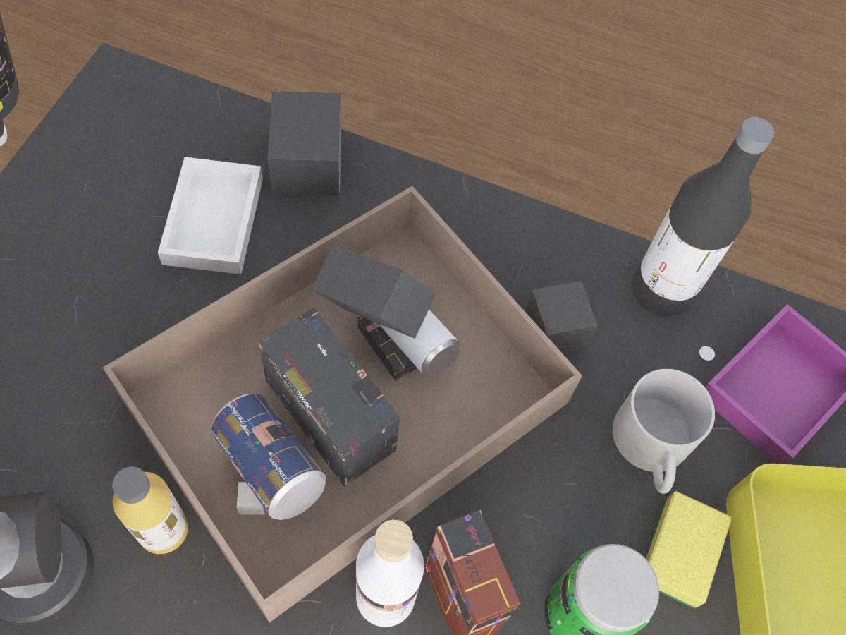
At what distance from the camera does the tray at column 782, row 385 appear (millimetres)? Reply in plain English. Roughly 1063 mm from the viewpoint.
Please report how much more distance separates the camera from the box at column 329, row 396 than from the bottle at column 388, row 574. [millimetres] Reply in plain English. It's 151 mm farther away.
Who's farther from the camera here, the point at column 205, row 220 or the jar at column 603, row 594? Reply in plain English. The point at column 205, row 220, it's more distant.
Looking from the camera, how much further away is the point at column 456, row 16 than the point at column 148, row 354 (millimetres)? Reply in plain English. The gap is 1538 mm.
